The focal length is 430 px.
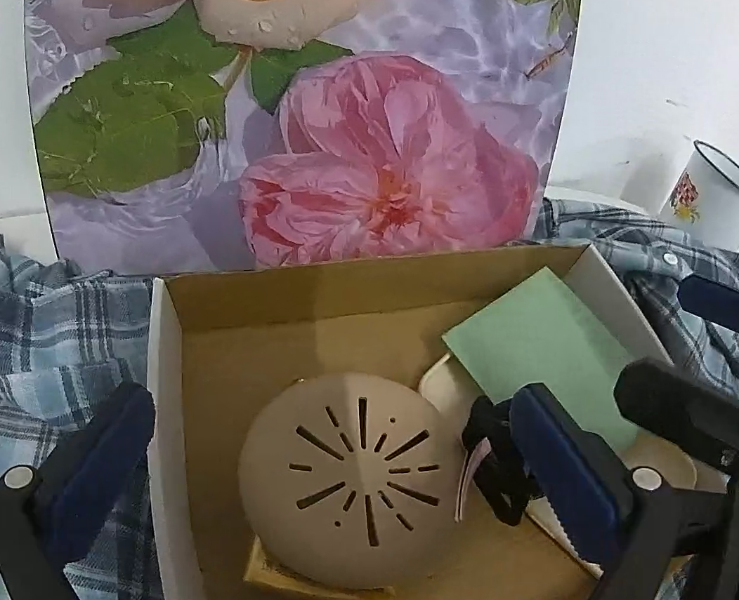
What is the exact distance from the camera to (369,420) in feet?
0.490

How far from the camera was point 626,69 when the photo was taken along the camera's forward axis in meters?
0.297

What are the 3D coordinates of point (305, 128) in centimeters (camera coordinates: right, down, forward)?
(-3.0, -8.3, 19.5)

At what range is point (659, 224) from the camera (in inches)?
11.96

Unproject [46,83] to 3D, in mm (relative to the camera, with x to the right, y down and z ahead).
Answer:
(-150, -99, 140)

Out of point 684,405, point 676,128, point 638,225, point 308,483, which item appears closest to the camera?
point 684,405

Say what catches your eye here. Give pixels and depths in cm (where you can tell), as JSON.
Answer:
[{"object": "cardboard box", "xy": [305, 292], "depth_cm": 19.4}, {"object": "gold wrapper", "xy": [310, 589], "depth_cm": 12.0}, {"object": "enamel mug", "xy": [714, 201]}, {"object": "black hair ties", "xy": [494, 462]}]

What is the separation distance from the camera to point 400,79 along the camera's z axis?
0.631ft

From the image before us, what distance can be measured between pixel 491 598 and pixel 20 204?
36.2 centimetres

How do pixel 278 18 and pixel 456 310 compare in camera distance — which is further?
pixel 456 310

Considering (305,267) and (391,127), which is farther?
(391,127)

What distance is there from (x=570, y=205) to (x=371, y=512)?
26.3 centimetres

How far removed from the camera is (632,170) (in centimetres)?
40.1

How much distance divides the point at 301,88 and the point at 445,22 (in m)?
0.081

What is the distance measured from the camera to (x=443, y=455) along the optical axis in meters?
0.147

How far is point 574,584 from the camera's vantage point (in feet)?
0.488

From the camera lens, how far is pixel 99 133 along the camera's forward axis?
0.540 feet

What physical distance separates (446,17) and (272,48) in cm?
8.7
